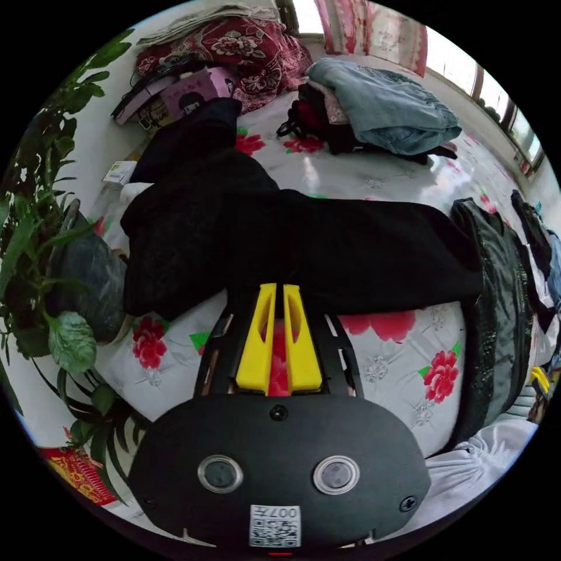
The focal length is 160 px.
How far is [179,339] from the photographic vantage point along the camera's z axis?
0.614 feet

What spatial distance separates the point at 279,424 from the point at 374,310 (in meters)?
0.163

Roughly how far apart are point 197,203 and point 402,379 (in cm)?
34.4

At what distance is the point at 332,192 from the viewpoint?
219 mm

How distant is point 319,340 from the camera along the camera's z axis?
0.257ft

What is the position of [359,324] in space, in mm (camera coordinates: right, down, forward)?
(88, 46, 175)

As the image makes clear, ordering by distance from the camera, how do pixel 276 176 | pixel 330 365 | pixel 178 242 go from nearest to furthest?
1. pixel 330 365
2. pixel 178 242
3. pixel 276 176

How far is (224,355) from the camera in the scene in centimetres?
6.9

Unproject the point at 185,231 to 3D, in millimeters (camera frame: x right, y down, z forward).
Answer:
(-119, -66, 174)

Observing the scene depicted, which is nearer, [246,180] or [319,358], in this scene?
[319,358]

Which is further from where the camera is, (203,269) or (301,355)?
(203,269)

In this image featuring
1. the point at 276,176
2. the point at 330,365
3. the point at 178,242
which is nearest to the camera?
the point at 330,365

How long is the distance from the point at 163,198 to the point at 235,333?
0.257 meters

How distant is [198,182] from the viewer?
193mm

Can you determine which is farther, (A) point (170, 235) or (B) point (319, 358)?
(A) point (170, 235)

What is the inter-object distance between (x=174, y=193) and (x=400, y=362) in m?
0.392

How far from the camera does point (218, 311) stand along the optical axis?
195 mm

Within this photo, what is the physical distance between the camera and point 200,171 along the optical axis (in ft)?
0.658

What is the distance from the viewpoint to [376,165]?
230 millimetres

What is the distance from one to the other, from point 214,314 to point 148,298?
89 mm

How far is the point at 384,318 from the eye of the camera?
6.79 inches

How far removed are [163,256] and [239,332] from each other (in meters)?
0.162

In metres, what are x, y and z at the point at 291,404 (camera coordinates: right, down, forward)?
(0.003, 0.041, 0.048)
